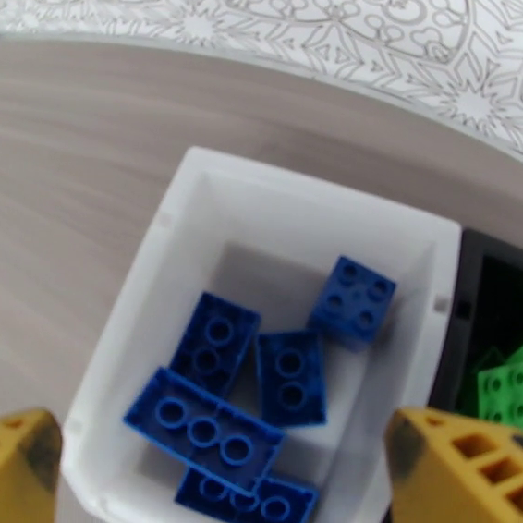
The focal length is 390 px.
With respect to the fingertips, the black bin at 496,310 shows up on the right side of the frame.
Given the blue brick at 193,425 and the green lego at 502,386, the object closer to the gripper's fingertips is the blue brick.
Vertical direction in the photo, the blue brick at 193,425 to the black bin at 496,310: up.
